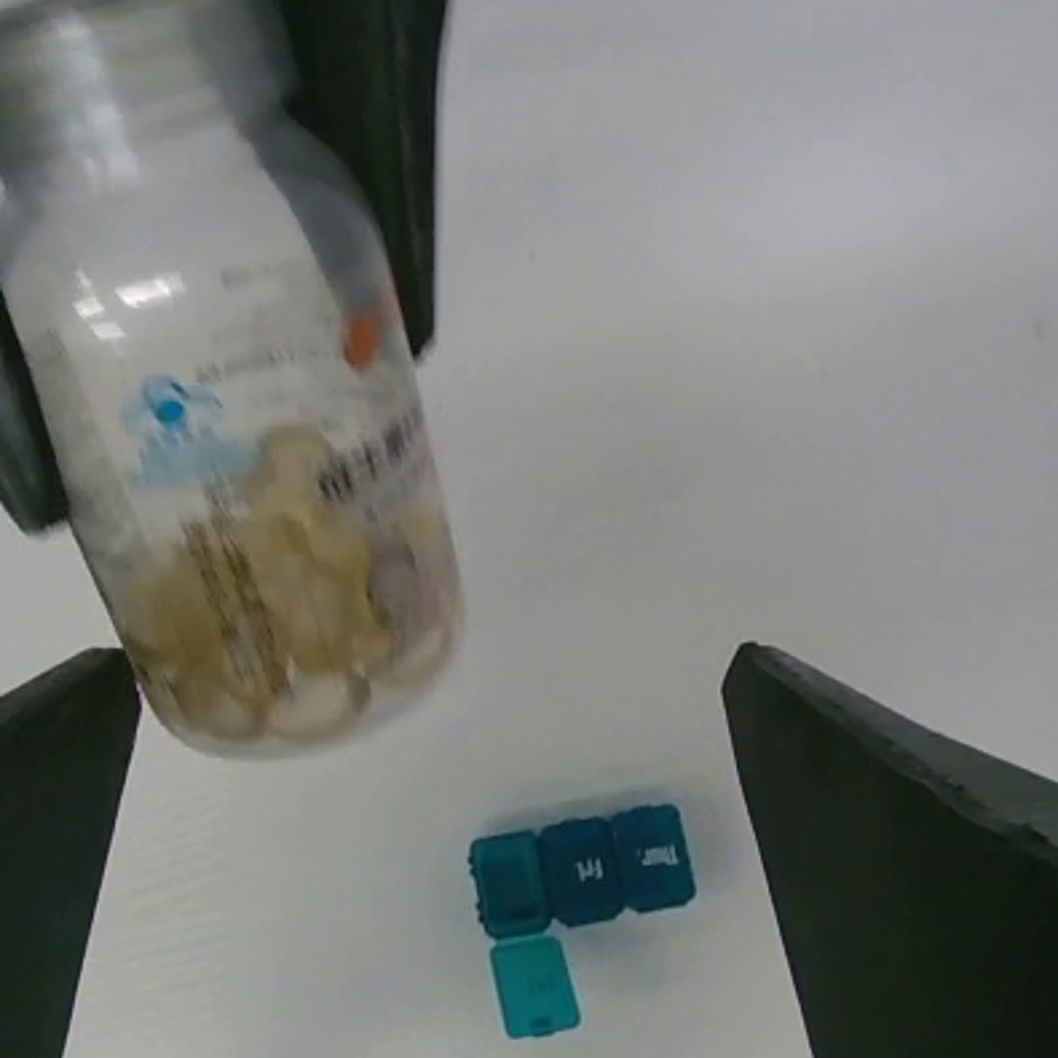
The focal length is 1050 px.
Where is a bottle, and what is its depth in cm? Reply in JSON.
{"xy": [191, 255], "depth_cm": 11.7}
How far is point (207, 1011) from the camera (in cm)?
41.8
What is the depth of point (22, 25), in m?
0.105
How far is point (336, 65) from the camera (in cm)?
12.6
